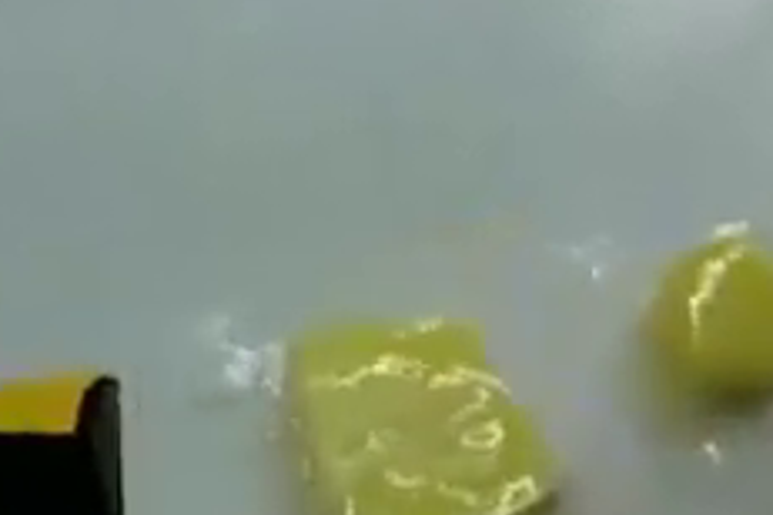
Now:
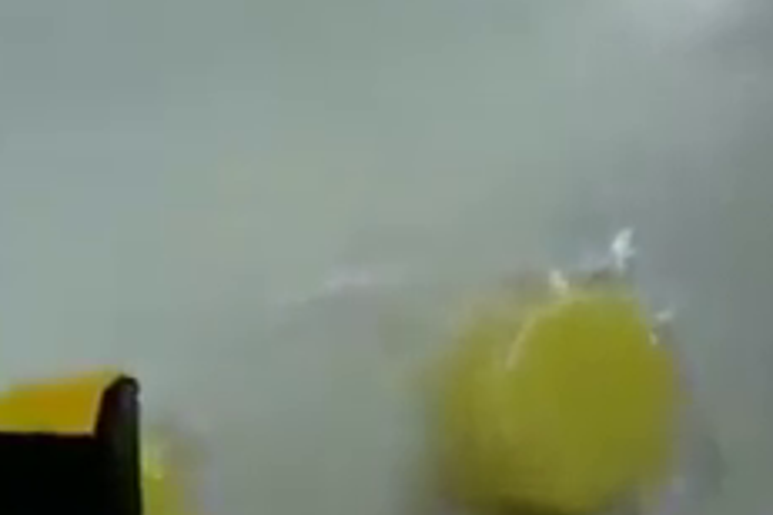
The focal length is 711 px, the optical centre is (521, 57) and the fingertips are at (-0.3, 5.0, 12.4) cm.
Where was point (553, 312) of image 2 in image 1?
[729, 255]
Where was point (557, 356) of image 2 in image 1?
[738, 280]
